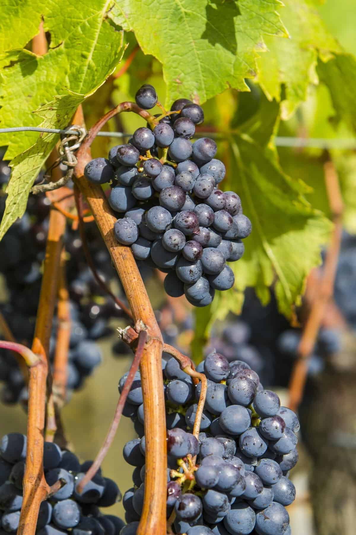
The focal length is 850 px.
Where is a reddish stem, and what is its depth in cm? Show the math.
Location: (117, 411)
Endpoints: (80, 491), (146, 330)
Size in pixels = sqrt((146 - 80)^2 + (491 - 330)^2) = 174 px
True size ≈ 8.0 cm
Distance = focal length * true size / size in pixels = 850 * 8.0 / 174 = 39.1 cm
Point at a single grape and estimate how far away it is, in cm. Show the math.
Location: (177, 443)
Endpoints: (176, 428), (179, 458)
Size in pixels = sqrt((179 - 176)^2 + (458 - 428)^2) = 30 px
True size ≈ 1.5 cm
Distance = focal length * true size / size in pixels = 850 * 1.5 / 30 = 42.5 cm
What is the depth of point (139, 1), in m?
0.50
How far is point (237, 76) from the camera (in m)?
0.51
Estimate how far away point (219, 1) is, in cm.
50.6
